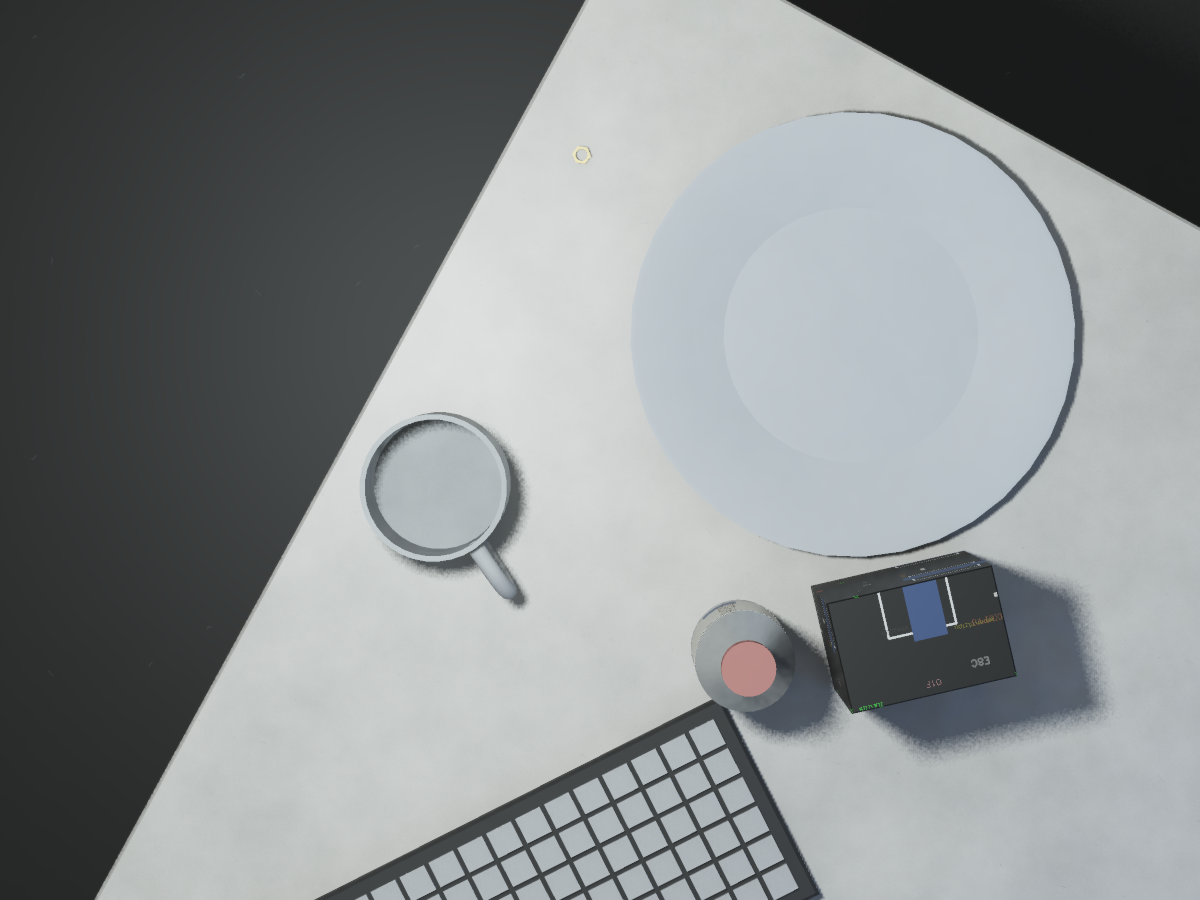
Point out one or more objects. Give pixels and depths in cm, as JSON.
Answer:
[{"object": "mug", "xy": [439, 492], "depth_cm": 218.2}, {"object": "box", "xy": [913, 631], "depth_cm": 202.9}]

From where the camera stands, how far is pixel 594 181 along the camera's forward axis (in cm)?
218.1

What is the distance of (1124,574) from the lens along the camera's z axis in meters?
2.187

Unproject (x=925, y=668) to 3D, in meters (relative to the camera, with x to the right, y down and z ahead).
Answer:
(0.178, 0.120, 2.029)

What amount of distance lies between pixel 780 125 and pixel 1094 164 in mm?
730

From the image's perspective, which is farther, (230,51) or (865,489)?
(230,51)

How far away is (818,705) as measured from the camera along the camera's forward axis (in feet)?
7.180

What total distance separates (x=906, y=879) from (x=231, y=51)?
0.971 meters

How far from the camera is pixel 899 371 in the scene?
7.151 ft

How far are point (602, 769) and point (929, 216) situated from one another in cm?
37.7

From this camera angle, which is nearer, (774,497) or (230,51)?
(774,497)

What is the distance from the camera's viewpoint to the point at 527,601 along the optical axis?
2187 mm

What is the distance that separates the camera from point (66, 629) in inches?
112.12

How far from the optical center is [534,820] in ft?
7.130

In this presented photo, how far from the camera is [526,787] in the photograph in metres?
2.190

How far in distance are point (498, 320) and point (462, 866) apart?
1.054ft

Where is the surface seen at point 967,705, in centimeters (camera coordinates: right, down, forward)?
(21.7, 15.1, 218.9)
